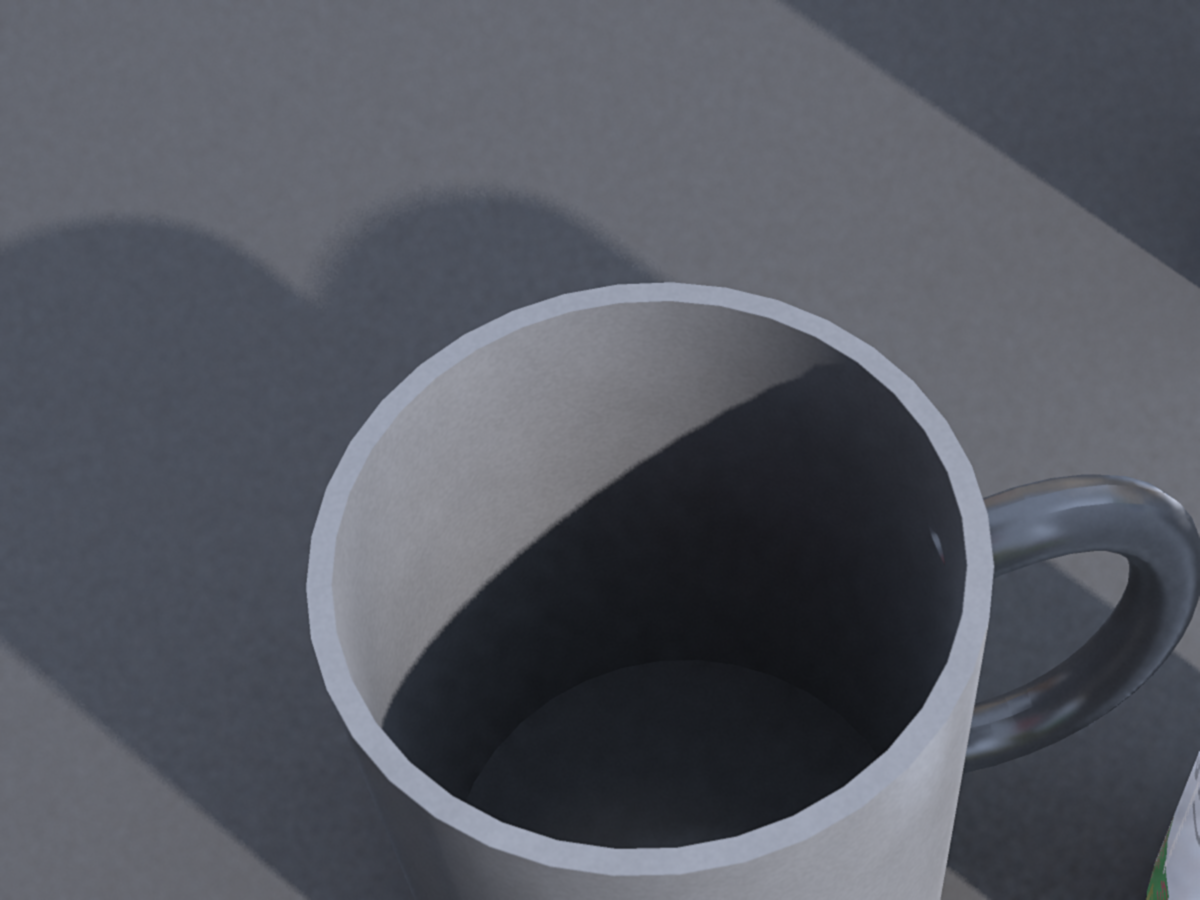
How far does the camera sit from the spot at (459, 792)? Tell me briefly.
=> About 31.9 cm.
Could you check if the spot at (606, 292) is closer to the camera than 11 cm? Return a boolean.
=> false
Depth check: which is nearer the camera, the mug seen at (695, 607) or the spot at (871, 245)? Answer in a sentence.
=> The mug seen at (695, 607) is nearer the lens.
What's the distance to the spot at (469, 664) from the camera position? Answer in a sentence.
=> It's 30.3 cm away.
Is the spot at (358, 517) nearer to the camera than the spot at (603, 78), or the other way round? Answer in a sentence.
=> The spot at (358, 517) is closer to the camera.
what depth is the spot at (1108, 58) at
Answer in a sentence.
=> I'd estimate 40.9 cm.
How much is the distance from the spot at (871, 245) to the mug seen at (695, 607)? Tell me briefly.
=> Looks like 10.0 cm.
